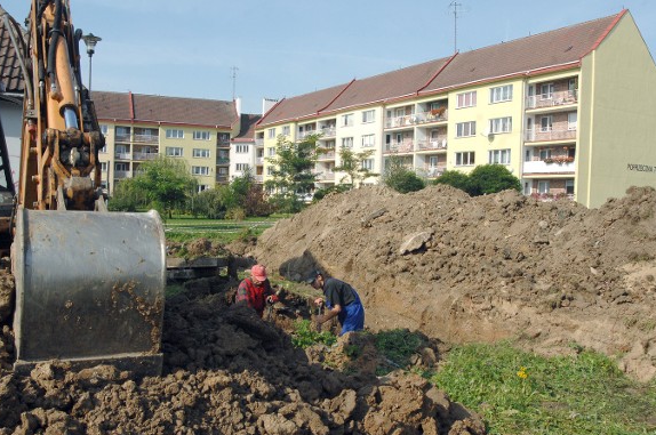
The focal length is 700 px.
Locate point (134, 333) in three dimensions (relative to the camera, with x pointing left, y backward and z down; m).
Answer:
(1.30, -4.71, 0.78)

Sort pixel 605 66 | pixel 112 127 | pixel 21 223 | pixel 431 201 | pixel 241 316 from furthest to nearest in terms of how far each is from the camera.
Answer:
pixel 112 127 > pixel 605 66 > pixel 431 201 > pixel 241 316 > pixel 21 223

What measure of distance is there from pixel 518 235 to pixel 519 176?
100ft

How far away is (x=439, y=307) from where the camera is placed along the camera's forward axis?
1153cm

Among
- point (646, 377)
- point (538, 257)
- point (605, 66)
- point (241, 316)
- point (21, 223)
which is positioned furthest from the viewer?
point (605, 66)

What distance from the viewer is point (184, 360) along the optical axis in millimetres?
5013

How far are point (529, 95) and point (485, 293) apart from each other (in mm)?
33088

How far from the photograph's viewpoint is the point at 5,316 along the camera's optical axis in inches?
192

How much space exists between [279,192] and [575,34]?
21.2m

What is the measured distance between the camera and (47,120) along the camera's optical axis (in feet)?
21.0

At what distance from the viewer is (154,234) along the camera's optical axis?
15.9 ft

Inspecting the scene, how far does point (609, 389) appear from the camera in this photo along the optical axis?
7.73 meters

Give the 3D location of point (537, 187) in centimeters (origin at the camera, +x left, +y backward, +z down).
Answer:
(-1245, -4173, -176)

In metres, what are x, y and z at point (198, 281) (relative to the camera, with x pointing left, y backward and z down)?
(2.01, -10.92, 0.99)

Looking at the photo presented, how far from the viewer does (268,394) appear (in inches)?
191

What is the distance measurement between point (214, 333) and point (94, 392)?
4.13 ft

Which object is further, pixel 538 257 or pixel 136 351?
pixel 538 257

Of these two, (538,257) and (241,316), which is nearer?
(241,316)

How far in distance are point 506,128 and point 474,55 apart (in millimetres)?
7766

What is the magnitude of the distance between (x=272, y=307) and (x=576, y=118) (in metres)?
34.0

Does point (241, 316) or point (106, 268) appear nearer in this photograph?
point (106, 268)

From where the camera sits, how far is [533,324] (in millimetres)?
10210

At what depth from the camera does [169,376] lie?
4.72 metres
